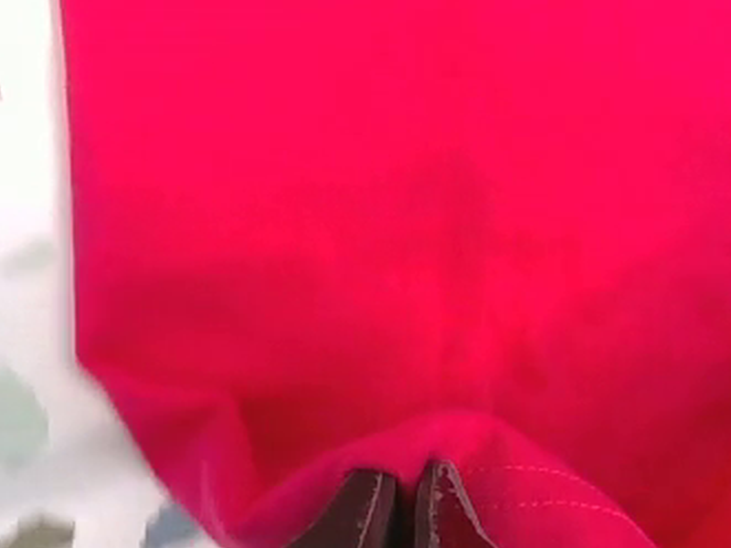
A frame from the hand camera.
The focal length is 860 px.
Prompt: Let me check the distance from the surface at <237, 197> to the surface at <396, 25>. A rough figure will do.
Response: 6 cm.

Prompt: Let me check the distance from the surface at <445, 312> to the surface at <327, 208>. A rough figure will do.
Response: 4 cm.

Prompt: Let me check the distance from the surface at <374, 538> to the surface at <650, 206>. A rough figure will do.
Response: 18 cm.

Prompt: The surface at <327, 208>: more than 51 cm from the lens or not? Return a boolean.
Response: False

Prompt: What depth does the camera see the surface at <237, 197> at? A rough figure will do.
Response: 20 cm.

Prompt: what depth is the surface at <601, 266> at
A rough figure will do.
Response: 25 cm.

